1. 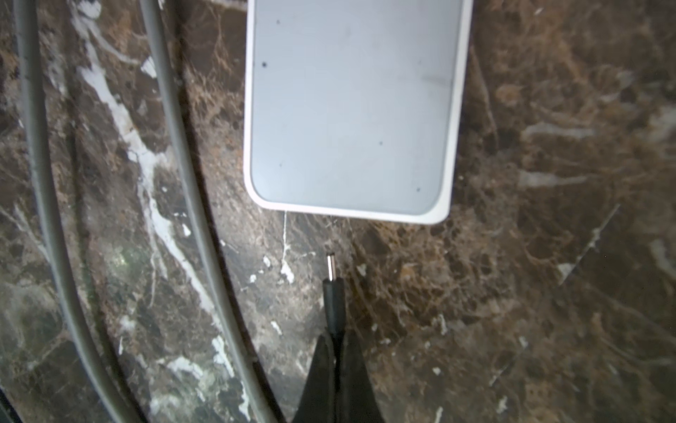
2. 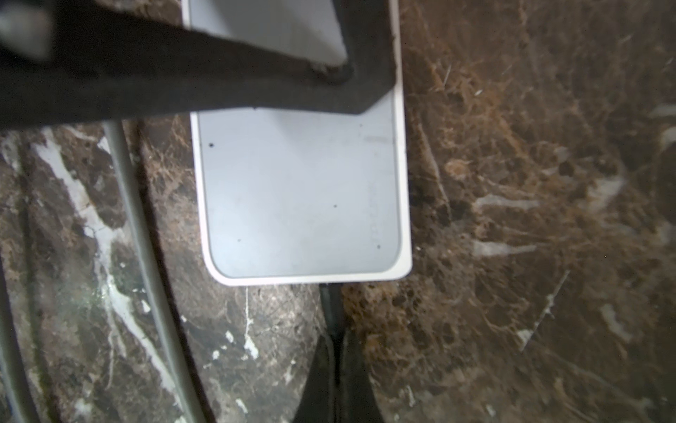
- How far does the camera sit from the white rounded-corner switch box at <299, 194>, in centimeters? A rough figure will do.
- Estimated at 8 cm.
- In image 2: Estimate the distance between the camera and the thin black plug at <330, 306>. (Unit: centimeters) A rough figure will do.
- Approximately 9 cm.
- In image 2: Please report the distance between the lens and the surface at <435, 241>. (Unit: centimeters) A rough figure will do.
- Roughly 9 cm from the viewpoint.
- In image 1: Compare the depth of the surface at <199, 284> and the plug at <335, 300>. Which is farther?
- The surface at <199, 284>.
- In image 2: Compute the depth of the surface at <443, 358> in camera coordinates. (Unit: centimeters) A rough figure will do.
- Somewhere near 10 cm.
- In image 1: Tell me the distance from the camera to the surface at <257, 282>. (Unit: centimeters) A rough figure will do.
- 11 cm.
